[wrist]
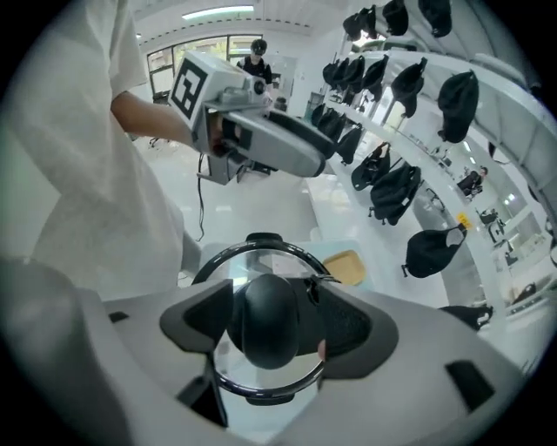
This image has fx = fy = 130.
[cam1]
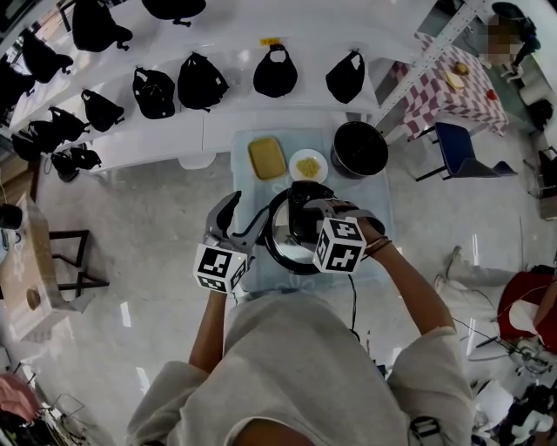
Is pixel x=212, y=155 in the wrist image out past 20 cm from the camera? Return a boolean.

false

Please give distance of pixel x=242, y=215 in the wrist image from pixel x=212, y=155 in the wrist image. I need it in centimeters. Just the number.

125

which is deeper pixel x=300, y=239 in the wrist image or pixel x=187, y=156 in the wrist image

pixel x=187, y=156 in the wrist image

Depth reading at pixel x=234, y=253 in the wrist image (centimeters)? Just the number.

21

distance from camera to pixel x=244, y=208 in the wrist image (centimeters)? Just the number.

140

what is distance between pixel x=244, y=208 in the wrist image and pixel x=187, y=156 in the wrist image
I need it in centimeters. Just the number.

153

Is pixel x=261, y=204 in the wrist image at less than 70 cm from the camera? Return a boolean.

false

